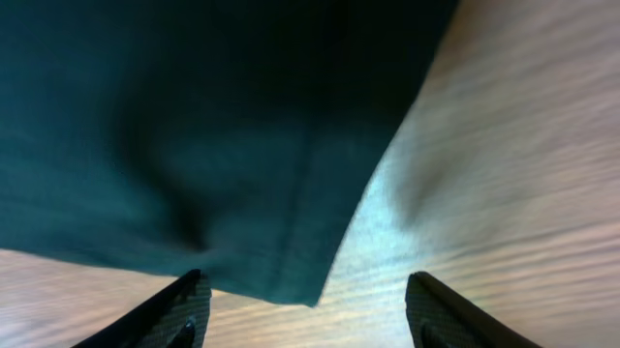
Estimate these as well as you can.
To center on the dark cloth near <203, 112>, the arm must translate left.
